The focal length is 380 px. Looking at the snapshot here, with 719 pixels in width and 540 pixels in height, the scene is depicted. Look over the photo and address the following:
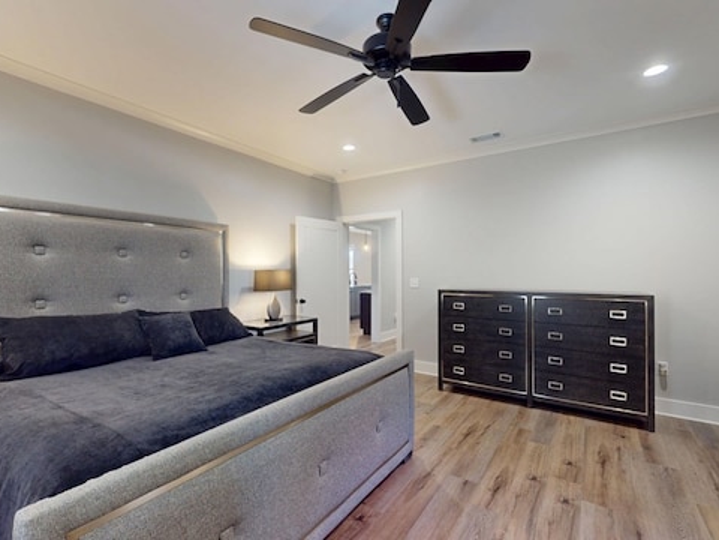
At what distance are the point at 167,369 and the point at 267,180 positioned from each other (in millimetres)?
2713

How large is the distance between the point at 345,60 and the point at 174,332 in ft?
6.92

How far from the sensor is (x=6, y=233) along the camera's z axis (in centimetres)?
227

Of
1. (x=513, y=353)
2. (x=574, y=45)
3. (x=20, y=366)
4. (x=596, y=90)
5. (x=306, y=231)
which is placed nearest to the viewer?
(x=20, y=366)

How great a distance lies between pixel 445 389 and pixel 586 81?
3.00m

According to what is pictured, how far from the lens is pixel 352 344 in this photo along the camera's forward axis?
6440 mm

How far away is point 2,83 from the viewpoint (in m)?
2.37

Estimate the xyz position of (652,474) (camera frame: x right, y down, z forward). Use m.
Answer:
(1.80, 1.26, 2.38)

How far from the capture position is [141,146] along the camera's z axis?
3081 mm

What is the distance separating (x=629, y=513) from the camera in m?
1.99

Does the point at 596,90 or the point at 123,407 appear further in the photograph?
the point at 596,90

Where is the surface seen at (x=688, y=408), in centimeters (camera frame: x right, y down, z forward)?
(278, 117, 328)

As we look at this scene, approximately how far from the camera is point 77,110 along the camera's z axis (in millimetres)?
2712

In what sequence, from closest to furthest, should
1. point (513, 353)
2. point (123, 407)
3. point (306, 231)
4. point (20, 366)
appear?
point (123, 407) → point (20, 366) → point (513, 353) → point (306, 231)

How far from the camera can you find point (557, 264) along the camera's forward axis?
3815mm

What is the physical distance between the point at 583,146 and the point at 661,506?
9.81ft

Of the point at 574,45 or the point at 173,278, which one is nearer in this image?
the point at 574,45

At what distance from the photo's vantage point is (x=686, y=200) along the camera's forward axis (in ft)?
10.8

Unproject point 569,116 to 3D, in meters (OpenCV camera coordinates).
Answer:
(1.80, -1.32, 3.30)

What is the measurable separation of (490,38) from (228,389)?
236 centimetres

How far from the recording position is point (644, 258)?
3.43 m

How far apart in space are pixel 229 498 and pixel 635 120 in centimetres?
413
